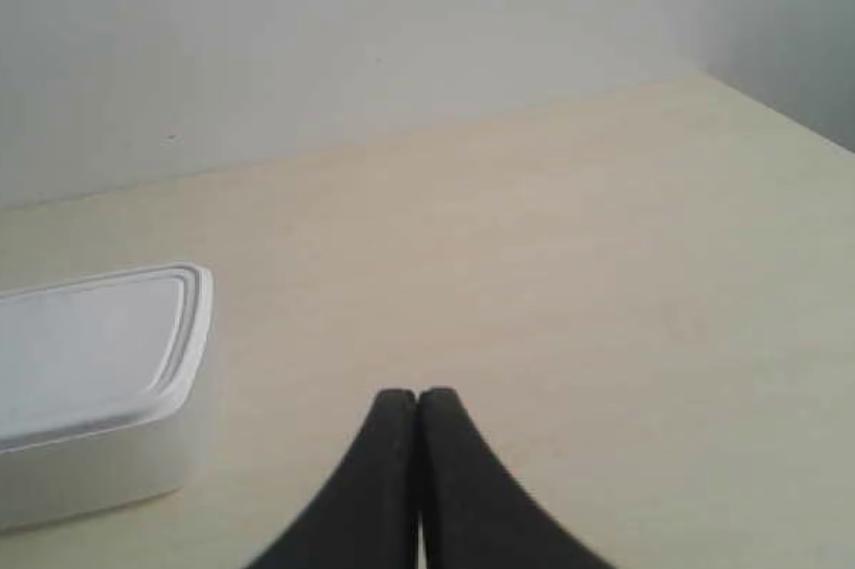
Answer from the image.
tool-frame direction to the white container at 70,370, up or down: down
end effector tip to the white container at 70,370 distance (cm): 29
